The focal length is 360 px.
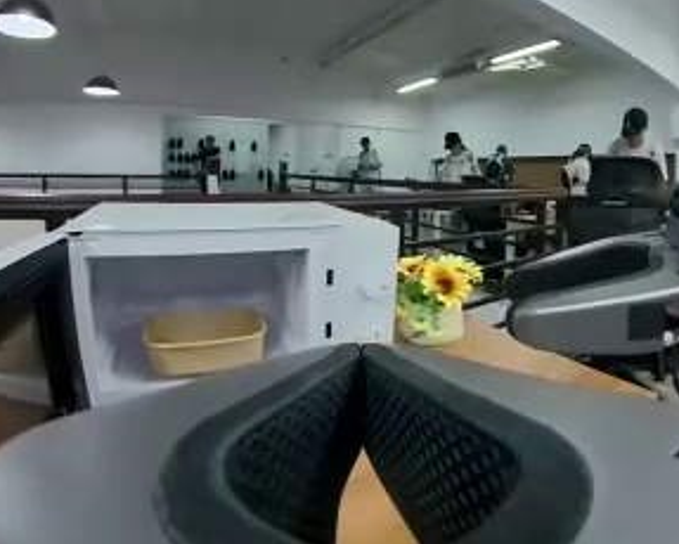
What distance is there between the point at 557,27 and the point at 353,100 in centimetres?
430.4

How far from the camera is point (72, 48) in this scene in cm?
408.6

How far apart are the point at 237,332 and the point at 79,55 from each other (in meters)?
6.22

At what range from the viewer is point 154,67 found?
4.66 m

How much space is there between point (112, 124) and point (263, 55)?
280.4 cm

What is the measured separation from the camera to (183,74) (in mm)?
4849

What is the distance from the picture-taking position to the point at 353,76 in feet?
18.10

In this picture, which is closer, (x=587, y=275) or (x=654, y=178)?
(x=587, y=275)

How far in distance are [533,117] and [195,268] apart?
17.787ft

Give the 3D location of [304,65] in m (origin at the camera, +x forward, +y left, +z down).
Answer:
(5.454, 0.672, -3.544)

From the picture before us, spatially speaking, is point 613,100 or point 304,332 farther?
point 613,100

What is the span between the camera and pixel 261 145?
5.84 m

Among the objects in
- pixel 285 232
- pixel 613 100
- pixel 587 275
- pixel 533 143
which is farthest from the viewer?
pixel 533 143

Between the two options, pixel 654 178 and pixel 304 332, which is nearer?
pixel 304 332

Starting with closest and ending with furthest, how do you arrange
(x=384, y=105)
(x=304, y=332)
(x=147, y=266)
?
(x=304, y=332)
(x=147, y=266)
(x=384, y=105)

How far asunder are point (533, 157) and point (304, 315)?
17.355ft

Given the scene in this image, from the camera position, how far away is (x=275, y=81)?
17.696 ft

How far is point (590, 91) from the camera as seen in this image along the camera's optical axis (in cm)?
384.9

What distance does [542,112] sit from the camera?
4.37m

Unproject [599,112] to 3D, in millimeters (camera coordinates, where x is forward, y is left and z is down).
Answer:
(3854, -3634, -2019)

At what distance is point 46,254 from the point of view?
0.30 metres

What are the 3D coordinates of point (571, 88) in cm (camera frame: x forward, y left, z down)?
(401.4, -335.4, -245.8)

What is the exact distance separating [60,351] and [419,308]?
547mm
